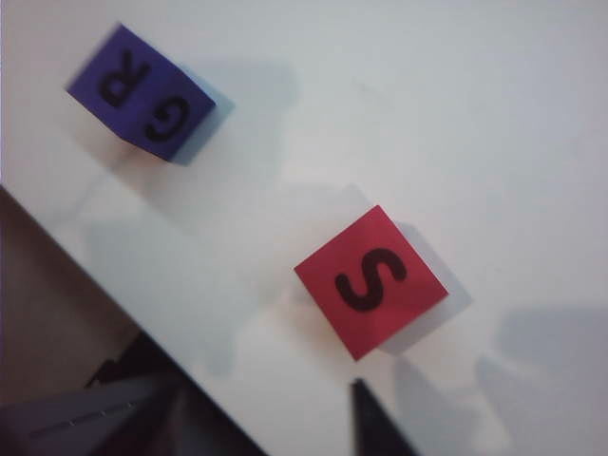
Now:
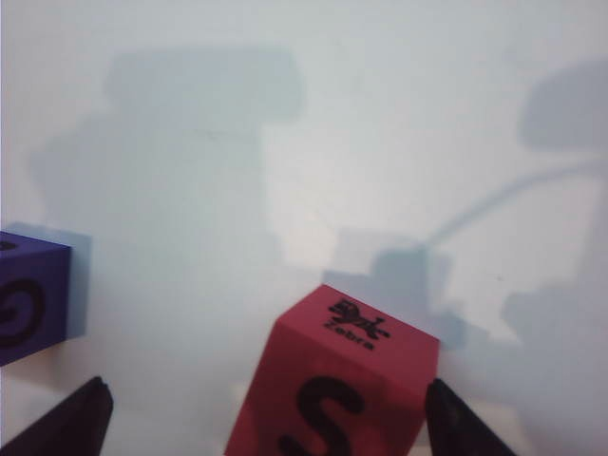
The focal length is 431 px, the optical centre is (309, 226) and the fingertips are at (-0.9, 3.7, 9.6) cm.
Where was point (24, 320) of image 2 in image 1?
[167, 127]
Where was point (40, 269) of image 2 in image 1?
[193, 101]
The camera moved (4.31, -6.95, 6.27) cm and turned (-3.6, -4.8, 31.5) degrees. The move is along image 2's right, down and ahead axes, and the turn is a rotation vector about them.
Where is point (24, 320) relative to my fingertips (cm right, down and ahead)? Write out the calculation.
Same point in image 1: (167, 127)
Lens distortion: small
With the camera's turn undone = (167, 127) rotated by (3.6, 4.8, -31.5) degrees = (166, 181)
Shift in x = 166 - 24 = 142 px
Pixels from centre = 166 - 309 = -143 px
Depth = (focal length * move right - pixels from centre * move ahead) / shift = (431 * 4.31 - (-143) * 6.27) / 142 = (1857.61 - (-896.61)) / 142 = 2754.22 / 142 = 19.4 cm
Right of the camera = (x - centre x) * depth / focal length = (24 - 309) * 19.4 / 431 = -12.8 cm
Down from the camera = (y - centre y) * depth / focal length = (320 - 226) * 19.4 / 431 = 4.2 cm
From the fingertips = (right, down, depth) - fingertips = (-12.8, 4.2, 19.4) - (-0.9, 3.7, 9.6) = (-11.9, 0.5, 9.8) cm
Would closing now pinch that exact spot? no
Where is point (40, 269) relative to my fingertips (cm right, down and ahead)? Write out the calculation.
Same point in image 1: (193, 101)
Lens distortion: small
With the camera's turn undone = (193, 101) rotated by (3.6, 4.8, -31.5) degrees = (173, 145)
Shift in x = 173 - 40 = 133 px
Pixels from centre = 173 - 309 = -136 px
Depth = (focal length * move right - pixels from centre * move ahead) / shift = (431 * 4.31 - (-136) * 6.27) / 133 = (1857.61 - (-852.72)) / 133 = 2710.33 / 133 = 20.4 cm
Right of the camera = (x - centre x) * depth / focal length = (40 - 309) * 20.4 / 431 = -12.7 cm
Down from the camera = (y - centre y) * depth / focal length = (269 - 226) * 20.4 / 431 = 2.0 cm
From the fingertips = (right, down, depth) - fingertips = (-12.7, 2.0, 20.4) - (-0.9, 3.7, 9.6) = (-11.8, -1.7, 10.8) cm
Would closing now pinch that exact spot? no
